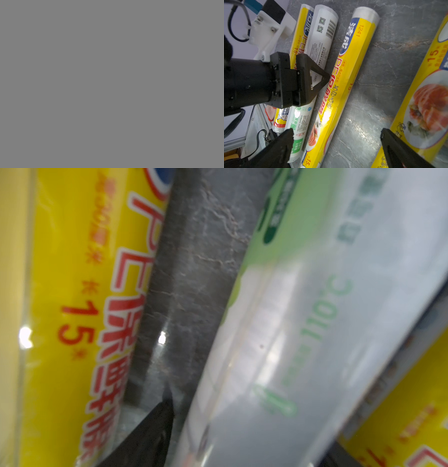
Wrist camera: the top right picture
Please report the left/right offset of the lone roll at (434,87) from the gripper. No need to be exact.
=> right: 9 cm
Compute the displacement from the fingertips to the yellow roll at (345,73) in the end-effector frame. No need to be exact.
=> right: 1 cm; up: 4 cm; forward: 7 cm
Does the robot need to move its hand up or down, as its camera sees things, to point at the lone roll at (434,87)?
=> up
